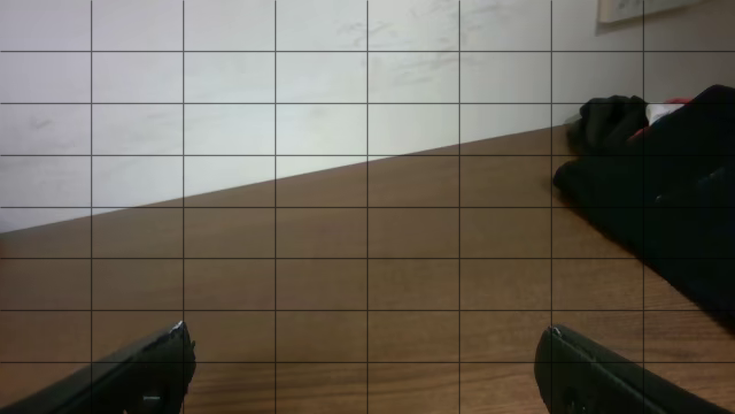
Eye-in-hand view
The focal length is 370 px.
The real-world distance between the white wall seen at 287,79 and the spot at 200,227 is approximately 0.257 m.
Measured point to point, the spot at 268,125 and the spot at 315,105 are 0.085 m apart.
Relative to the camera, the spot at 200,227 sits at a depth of 0.551 m.
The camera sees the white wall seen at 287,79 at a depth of 0.567 m.
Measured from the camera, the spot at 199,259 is 0.476 m away.
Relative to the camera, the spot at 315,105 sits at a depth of 0.586 m.
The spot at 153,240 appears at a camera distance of 0.546 m.
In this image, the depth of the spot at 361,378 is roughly 0.280 m.
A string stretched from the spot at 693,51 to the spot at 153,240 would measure 0.850 m.
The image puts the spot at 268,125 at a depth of 0.601 m.
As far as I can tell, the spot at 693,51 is 0.551 m from the camera.
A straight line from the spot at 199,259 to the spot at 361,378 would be 0.293 m long.
